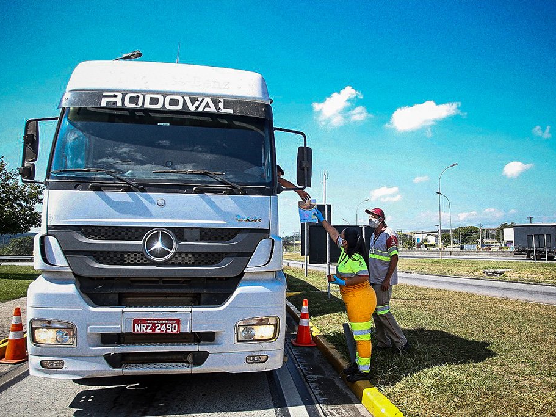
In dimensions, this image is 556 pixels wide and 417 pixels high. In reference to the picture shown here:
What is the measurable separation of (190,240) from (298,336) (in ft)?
12.0

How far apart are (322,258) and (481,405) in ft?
25.1

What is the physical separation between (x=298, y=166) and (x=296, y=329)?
165 inches

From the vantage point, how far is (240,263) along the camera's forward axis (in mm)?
3910

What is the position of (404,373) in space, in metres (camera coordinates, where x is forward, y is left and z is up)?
(4.83, -1.46, -1.91)

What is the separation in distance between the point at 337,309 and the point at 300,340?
308 centimetres

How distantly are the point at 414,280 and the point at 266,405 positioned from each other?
17046 millimetres

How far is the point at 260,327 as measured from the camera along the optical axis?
3.88 meters

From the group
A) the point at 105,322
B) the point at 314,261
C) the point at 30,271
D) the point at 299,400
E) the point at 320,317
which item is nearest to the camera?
the point at 105,322

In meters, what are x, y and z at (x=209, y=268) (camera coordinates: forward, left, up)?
(3.84, 0.62, -0.54)

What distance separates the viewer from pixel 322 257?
11.5 m

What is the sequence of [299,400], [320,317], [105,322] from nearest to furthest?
[105,322] → [299,400] → [320,317]

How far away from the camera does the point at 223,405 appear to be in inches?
165

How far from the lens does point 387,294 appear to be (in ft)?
19.0

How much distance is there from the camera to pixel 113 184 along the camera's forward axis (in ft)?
12.7

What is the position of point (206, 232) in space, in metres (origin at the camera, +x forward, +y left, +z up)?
(3.90, 0.65, -0.22)

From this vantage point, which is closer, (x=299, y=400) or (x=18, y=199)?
(x=299, y=400)

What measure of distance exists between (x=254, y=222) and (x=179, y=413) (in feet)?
6.29

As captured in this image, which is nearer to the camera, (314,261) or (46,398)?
(46,398)

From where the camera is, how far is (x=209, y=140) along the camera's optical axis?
436 cm

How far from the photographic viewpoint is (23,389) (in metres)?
4.75

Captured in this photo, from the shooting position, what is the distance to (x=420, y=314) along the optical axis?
888 cm

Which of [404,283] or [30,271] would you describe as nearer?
[404,283]
